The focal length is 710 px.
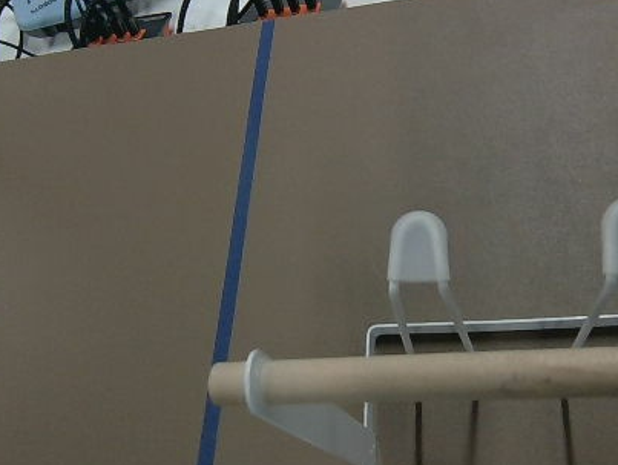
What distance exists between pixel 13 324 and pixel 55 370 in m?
0.052

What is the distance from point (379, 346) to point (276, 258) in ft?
0.288

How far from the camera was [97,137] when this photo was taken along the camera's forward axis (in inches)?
20.55

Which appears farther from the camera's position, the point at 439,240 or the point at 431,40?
the point at 431,40

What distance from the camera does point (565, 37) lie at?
17.11 inches

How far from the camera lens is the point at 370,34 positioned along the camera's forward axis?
48.3cm

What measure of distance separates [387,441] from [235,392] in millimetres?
174

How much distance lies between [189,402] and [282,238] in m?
0.111

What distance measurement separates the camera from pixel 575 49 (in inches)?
16.87

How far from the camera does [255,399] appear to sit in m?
0.210

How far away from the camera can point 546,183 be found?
15.71 inches

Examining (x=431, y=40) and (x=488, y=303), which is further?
(x=431, y=40)

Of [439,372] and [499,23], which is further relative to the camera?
[499,23]

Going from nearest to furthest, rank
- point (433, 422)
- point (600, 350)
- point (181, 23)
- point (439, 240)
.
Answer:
1. point (600, 350)
2. point (439, 240)
3. point (433, 422)
4. point (181, 23)

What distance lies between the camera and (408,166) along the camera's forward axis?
0.432 m

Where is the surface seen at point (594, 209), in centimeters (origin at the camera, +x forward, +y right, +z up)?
(38.4, 15.6, 1.3)

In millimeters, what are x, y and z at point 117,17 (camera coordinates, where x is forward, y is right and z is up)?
(655, -176, 198)

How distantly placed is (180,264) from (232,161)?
0.253ft

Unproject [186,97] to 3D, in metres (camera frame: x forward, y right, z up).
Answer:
(0.511, -0.088, 0.097)

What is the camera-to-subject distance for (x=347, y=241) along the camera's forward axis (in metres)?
0.423

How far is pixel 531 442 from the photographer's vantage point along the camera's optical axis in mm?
343

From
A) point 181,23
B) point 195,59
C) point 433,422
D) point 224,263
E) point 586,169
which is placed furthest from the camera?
point 181,23

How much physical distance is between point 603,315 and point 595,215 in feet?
0.188
